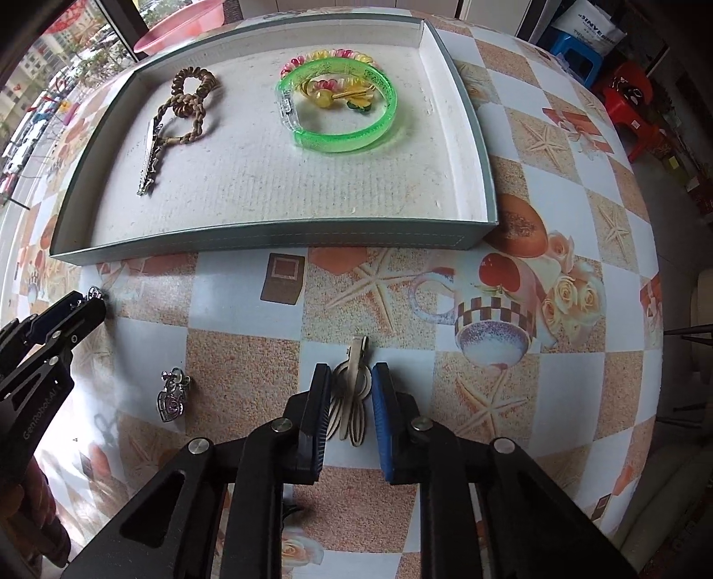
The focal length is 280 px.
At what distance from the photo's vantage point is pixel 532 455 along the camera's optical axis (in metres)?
0.118

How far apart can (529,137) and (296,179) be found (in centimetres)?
17.8

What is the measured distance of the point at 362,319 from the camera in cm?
13.3

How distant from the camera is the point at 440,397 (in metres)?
0.126

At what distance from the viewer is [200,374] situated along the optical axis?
130 millimetres

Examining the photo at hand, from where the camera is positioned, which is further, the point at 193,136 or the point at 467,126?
the point at 193,136

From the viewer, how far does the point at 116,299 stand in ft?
0.451

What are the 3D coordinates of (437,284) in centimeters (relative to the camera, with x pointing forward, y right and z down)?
(13.4, 4.5, -1.0)

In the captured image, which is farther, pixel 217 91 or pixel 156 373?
pixel 217 91

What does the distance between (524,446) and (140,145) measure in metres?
0.353

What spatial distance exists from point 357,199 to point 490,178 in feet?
0.229

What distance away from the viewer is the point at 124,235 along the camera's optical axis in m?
0.140

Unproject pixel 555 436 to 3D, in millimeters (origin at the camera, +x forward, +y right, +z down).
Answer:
(119, 127, 82)

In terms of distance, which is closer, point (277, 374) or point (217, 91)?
point (277, 374)

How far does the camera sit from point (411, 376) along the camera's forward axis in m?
0.128

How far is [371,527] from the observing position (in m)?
0.116

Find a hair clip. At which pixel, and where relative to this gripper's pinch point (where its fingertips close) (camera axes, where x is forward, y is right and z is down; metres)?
[352,401], offset (-0.002, 0.001, 0.011)

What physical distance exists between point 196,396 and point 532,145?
11.12 inches
